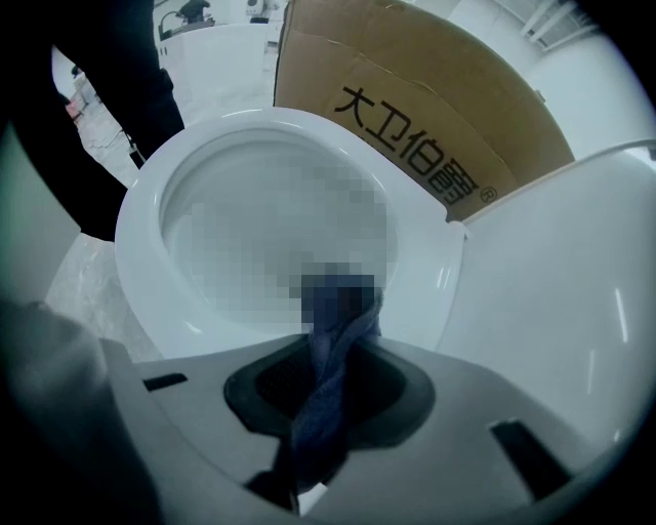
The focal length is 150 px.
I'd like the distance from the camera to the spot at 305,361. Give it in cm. Depth: 8.9 centimeters.
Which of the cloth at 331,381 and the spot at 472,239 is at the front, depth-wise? The cloth at 331,381 is closer to the camera.
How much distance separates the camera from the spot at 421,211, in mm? Approximately 205 millimeters.
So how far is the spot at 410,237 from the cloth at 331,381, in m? Best guess: 0.195 meters.
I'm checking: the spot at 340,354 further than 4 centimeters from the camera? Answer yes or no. Yes
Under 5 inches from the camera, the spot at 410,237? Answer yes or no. No
